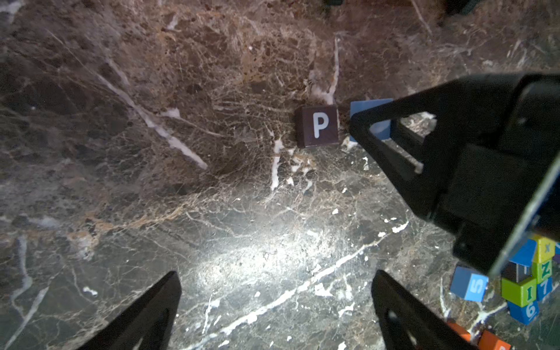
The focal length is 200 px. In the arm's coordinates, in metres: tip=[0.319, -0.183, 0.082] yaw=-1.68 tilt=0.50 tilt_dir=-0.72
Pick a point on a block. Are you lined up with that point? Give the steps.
Block: pixel (469, 282)
Going straight down, the gripper lands at: (251, 231)
Error right in the picture ≈ 0.242 m
Error up in the picture ≈ -0.077 m
Picture right, in the arm's axes = (cos(yaw), sin(yaw)) = (cos(-1.68), sin(-1.68)) = (-0.109, -0.994)
Picture up, in the arm's axes = (-sin(yaw), cos(yaw)) = (0.994, -0.109)
Move = error right * picture right + error up * picture up = 0.242 * (-0.109, -0.994) + (-0.077) * (0.994, -0.109) = (-0.103, -0.232) m
Target = tip + move = (0.319, -0.183) + (-0.103, -0.232) = (0.216, -0.415) m
Length of the move = sqrt((-0.103)^2 + (-0.232)^2) = 0.254 m
Lined up (within 0.02 m)? 0.254 >= 0.02, so no
